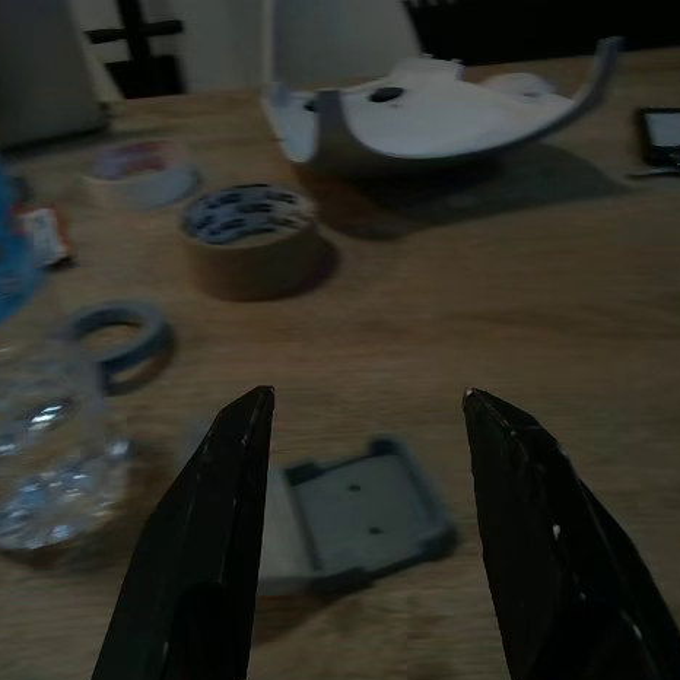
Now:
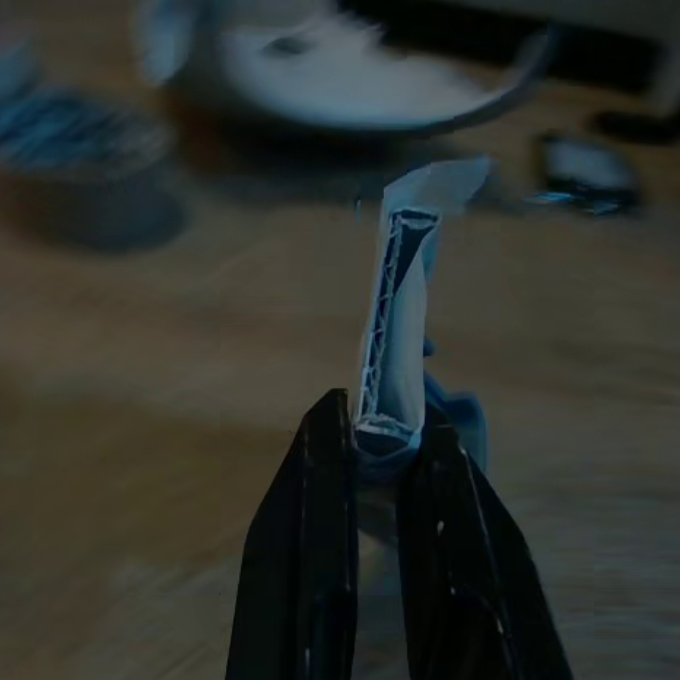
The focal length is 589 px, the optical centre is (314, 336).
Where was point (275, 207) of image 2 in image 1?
[406, 235]
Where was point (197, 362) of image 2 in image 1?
[374, 364]
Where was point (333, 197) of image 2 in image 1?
[452, 216]
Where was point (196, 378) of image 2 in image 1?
[376, 375]
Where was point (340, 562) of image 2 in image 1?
on the gripper
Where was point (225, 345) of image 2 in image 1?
[392, 348]
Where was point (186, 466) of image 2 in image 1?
[383, 436]
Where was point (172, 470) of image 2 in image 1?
[375, 441]
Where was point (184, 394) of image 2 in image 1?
[370, 388]
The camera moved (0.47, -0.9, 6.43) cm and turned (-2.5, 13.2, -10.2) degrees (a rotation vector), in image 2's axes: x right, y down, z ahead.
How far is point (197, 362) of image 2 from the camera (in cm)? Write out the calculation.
Match in image 1: (374, 364)
Lens distortion: small
Corrected for the turn = (374, 364) rotated by (2.5, -13.2, 10.2) degrees = (235, 336)
Parallax in x = 235 - 197 = 38 px
Pixels from centre = 235 - 314 = -79 px
Depth = (focal length × move right - pixels from centre × move ahead) / parallax = (589 × 0.47 - (-79) × 6.43) / 38 = (276.83 - (-507.97)) / 38 = 784.8 / 38 = 20.7 cm
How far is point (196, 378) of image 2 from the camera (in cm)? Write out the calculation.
Match in image 1: (376, 375)
Lens distortion: small
Corrected for the turn = (376, 375) rotated by (2.5, -13.2, 10.2) degrees = (235, 348)
Parallax in x = 235 - 196 = 39 px
Pixels from centre = 235 - 314 = -79 px
Depth = (focal length × move right - pixels from centre × move ahead) / parallax = (589 × 0.47 - (-79) × 6.43) / 39 = (276.83 - (-507.97)) / 39 = 784.8 / 39 = 20.1 cm
